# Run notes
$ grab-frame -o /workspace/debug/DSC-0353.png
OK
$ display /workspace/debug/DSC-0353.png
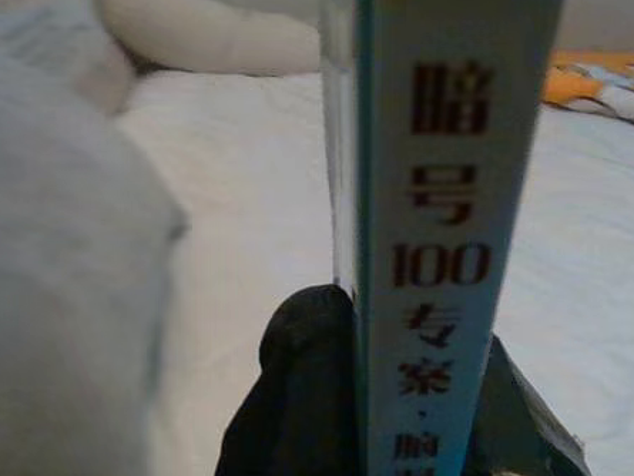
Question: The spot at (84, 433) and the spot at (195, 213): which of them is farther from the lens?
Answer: The spot at (195, 213).

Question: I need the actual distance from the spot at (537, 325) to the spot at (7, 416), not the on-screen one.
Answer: 40.0 cm.

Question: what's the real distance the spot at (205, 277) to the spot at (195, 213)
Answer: 14.0 cm.

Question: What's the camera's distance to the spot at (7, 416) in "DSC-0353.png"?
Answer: 22.9 cm.

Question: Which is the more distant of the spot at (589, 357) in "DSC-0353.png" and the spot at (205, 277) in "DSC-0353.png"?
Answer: The spot at (205, 277) in "DSC-0353.png".

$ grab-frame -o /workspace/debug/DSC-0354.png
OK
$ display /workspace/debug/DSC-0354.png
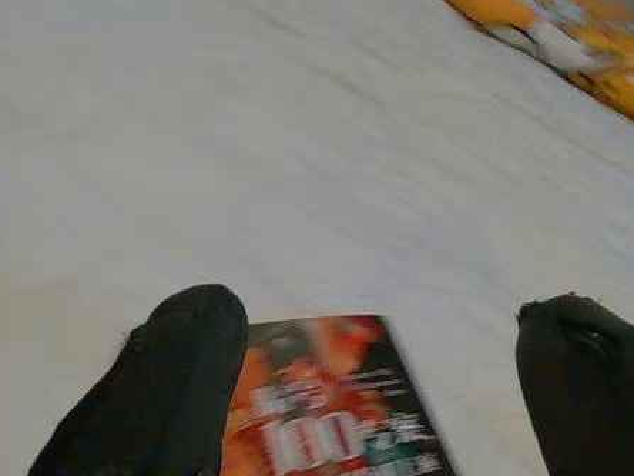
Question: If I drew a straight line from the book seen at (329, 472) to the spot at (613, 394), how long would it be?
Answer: 20.4 cm.

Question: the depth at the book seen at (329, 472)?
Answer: 25.4 cm.

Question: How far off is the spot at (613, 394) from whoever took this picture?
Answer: 7.1 cm.

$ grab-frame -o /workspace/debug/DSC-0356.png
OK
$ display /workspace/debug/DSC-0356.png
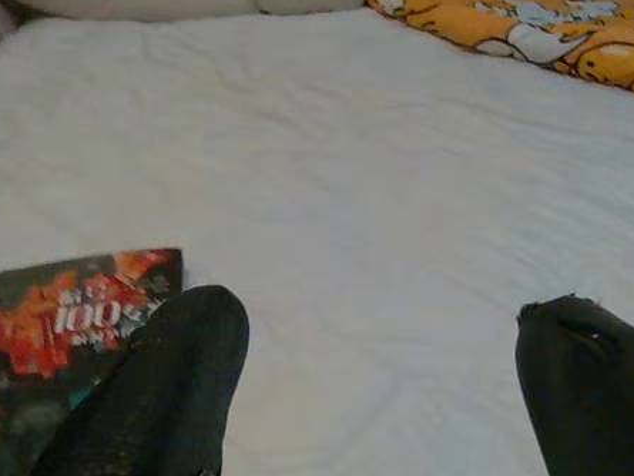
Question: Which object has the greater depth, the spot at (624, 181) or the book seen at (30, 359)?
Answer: The spot at (624, 181).

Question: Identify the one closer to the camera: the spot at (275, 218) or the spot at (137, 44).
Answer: The spot at (275, 218).

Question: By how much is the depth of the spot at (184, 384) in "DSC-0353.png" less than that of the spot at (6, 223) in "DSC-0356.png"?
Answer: 12.1 cm.

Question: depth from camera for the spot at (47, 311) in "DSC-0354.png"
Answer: 28.2 cm.

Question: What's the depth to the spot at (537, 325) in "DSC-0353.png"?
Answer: 48.4 cm.

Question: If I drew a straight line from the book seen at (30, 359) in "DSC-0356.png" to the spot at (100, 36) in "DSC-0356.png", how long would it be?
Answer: 82.6 cm.

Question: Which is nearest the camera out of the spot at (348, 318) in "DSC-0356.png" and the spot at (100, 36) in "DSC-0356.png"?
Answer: The spot at (348, 318) in "DSC-0356.png".

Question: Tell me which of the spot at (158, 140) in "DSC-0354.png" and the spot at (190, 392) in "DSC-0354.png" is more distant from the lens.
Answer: The spot at (158, 140) in "DSC-0354.png".

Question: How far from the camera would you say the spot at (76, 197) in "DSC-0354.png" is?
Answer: 34.8 cm.

